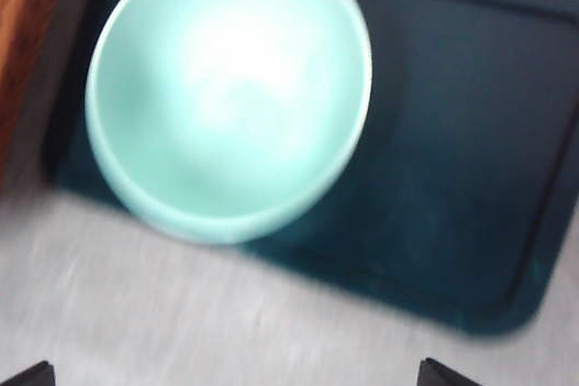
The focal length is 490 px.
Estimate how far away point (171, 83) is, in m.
0.241
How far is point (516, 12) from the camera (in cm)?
23.4
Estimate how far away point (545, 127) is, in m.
0.230
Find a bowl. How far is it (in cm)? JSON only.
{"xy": [227, 110], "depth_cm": 25.4}
